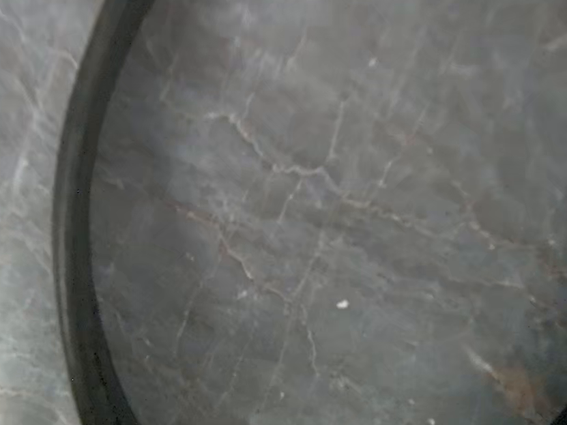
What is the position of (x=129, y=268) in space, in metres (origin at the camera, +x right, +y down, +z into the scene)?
(-0.038, 0.013, 0.107)

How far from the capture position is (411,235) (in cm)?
12.0

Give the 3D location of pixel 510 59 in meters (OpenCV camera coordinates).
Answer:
(0.050, -0.032, 0.118)

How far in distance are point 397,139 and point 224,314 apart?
5.7 centimetres

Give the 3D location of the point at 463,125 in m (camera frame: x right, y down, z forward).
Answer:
(0.041, -0.018, 0.118)

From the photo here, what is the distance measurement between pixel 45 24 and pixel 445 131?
9.2 cm

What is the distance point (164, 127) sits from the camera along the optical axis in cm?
10.5

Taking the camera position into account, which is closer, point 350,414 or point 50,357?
point 50,357

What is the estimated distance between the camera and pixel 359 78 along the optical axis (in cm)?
11.2

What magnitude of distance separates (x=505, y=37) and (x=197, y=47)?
0.230ft

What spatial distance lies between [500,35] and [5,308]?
0.421 ft

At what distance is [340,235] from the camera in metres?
0.116

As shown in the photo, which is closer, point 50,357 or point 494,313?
point 50,357

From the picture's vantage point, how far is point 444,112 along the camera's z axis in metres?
0.117

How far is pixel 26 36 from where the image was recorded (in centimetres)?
9.0

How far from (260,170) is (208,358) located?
4.6 centimetres

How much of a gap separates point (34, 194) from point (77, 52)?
0.098ft

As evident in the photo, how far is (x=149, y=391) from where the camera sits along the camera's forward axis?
112 millimetres

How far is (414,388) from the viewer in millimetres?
125

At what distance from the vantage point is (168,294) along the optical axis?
4.31 inches

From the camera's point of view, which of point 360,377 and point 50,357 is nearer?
point 50,357
